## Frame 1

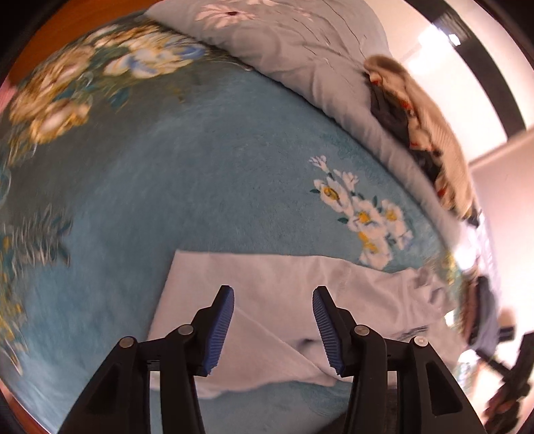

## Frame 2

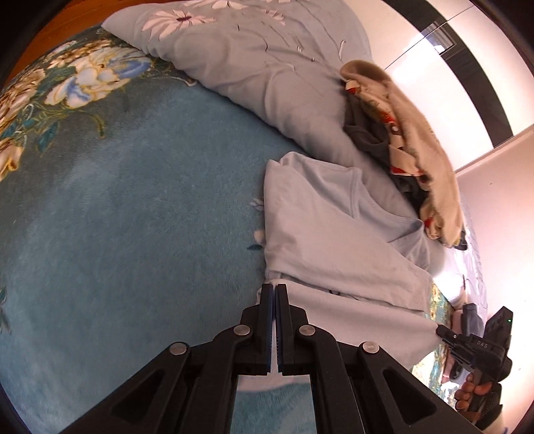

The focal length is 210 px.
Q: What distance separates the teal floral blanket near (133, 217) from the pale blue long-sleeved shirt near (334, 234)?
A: ~22.2 centimetres.
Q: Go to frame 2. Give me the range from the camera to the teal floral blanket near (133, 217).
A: ~15.7 centimetres.
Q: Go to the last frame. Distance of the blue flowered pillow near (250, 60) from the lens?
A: ~21.4 centimetres.
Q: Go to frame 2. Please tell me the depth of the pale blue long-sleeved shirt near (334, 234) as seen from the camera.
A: ~24.5 centimetres.
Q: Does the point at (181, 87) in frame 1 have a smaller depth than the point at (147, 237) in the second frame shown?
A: Nope.
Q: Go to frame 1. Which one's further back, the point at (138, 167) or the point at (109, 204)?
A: The point at (138, 167).
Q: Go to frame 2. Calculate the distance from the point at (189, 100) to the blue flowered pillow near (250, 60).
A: ~10.4 centimetres.
